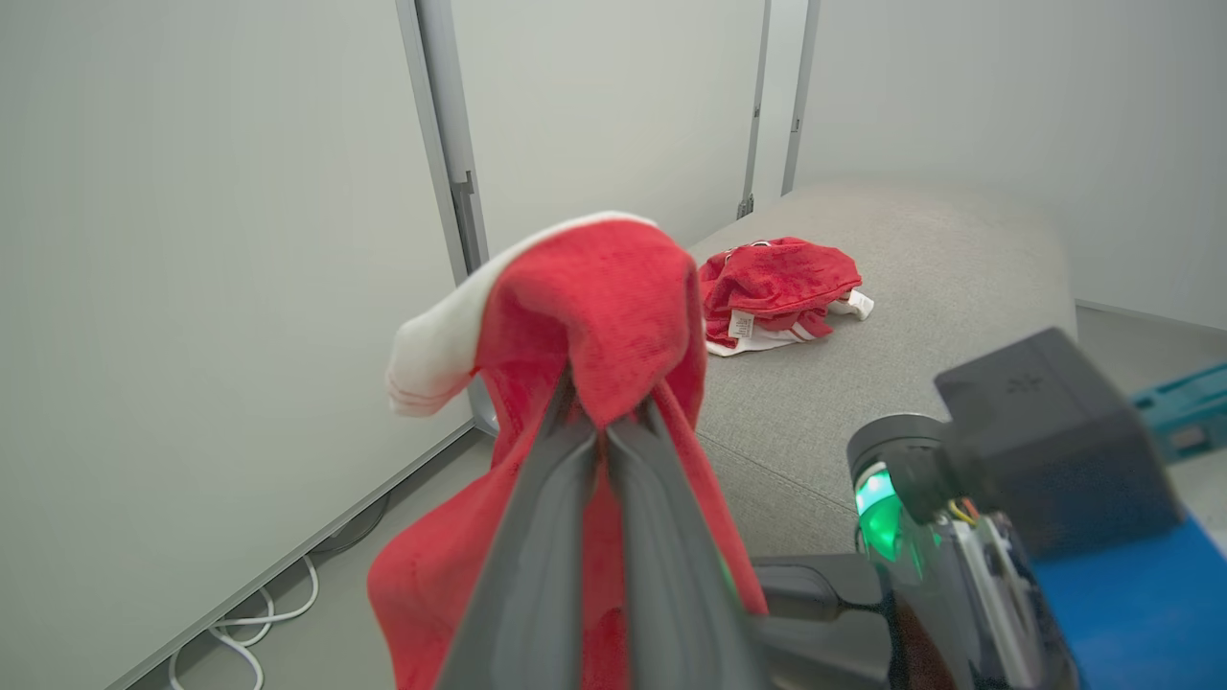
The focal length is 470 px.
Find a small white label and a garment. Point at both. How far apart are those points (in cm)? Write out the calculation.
Small white label: at (743, 319), depth ~ 49.1 cm
Garment: at (773, 281), depth ~ 46.3 cm
Gap in the image plane ~ 4.3 cm
Depth gap = 49.1 - 46.3 = 2.8 cm
Distance = sqrt(gap in the image plane**2 + depth gap**2) = sqrt(4.3**2 + 2.8**2) = 5.1 cm
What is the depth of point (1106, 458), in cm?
7.2
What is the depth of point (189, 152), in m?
0.431
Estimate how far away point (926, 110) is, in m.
1.079
